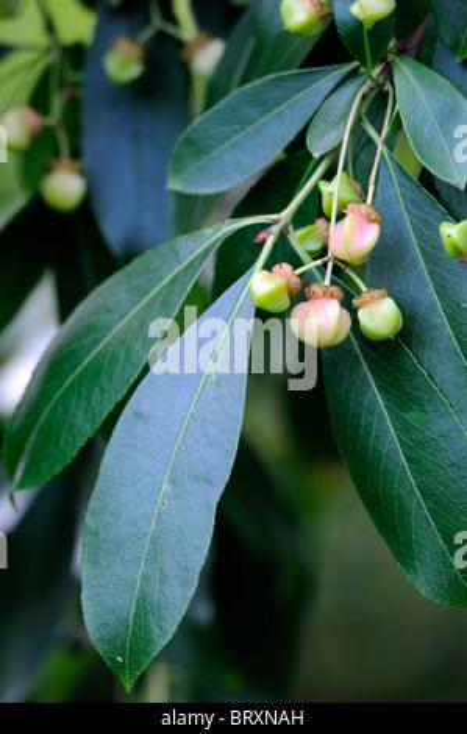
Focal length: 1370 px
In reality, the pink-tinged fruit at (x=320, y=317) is 12 mm wide.
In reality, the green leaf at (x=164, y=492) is 24 mm wide.
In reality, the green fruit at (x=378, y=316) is 8 mm wide.
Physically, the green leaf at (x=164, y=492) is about 84 mm in length.
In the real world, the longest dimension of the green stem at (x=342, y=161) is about 43 mm.
